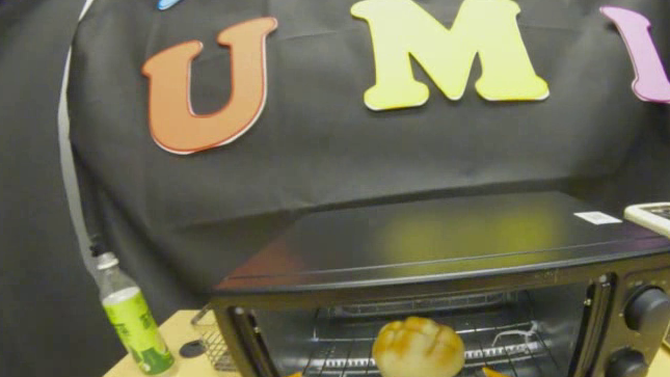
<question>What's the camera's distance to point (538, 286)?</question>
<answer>roughly 15.1 cm</answer>
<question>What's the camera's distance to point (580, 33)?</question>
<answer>roughly 50.9 cm</answer>
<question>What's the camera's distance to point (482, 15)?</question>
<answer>roughly 55.8 cm</answer>
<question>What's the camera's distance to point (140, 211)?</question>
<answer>roughly 63.4 cm</answer>
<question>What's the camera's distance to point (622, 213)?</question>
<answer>roughly 48.9 cm</answer>
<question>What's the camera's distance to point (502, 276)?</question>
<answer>roughly 15.5 cm</answer>
